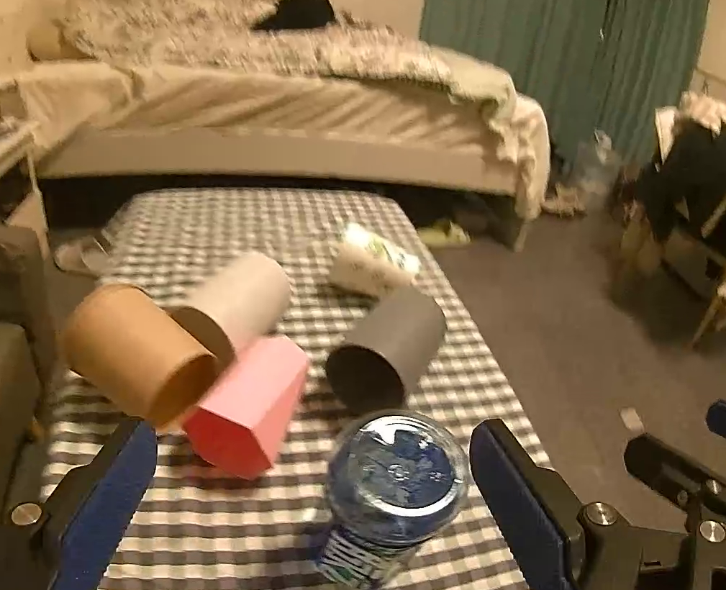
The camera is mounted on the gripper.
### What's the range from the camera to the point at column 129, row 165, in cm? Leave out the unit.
118.2

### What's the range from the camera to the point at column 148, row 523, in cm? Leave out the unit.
23.0

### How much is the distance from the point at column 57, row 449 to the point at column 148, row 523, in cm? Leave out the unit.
9.4

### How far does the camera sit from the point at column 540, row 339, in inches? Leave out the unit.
51.8

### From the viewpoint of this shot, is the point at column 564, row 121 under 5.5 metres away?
yes

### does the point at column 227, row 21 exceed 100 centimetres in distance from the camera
yes

